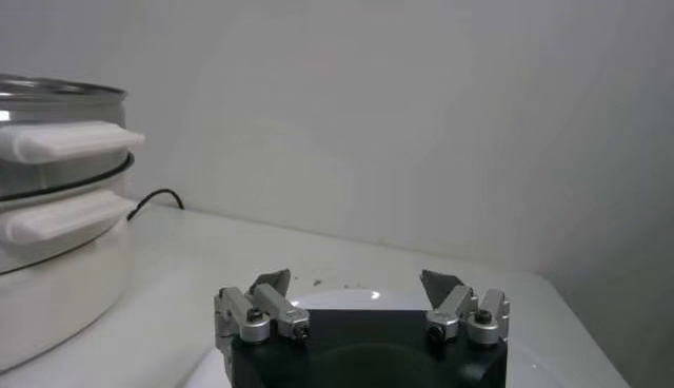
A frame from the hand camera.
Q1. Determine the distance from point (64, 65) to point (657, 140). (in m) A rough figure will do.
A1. 0.97

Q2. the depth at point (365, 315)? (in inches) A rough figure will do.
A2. 6

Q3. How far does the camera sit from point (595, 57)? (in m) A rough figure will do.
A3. 0.45

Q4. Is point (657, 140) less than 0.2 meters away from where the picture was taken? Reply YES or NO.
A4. NO

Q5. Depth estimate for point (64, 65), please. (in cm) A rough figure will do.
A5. 63

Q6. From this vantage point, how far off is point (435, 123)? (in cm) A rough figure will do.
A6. 52

